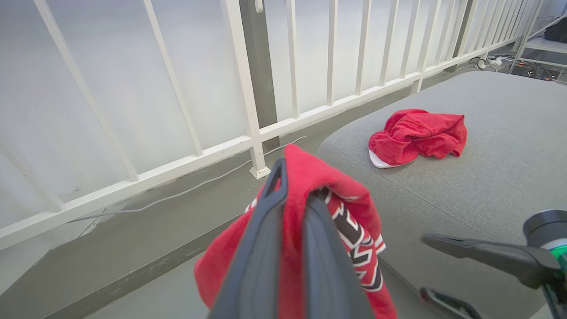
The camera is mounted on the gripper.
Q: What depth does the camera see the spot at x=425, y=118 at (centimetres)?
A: around 48.8 cm
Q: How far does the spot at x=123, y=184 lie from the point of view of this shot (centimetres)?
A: around 62.0 cm
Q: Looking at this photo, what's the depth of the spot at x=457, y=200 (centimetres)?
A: around 39.7 cm
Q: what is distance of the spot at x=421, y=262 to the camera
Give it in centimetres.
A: around 43.6 cm
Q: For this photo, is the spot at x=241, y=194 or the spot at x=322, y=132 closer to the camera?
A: the spot at x=241, y=194
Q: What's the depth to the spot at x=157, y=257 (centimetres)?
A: around 62.5 cm
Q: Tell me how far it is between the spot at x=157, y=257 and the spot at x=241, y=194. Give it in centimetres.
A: around 32.7 cm
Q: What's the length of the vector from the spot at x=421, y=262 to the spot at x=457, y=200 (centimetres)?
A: around 15.2 cm
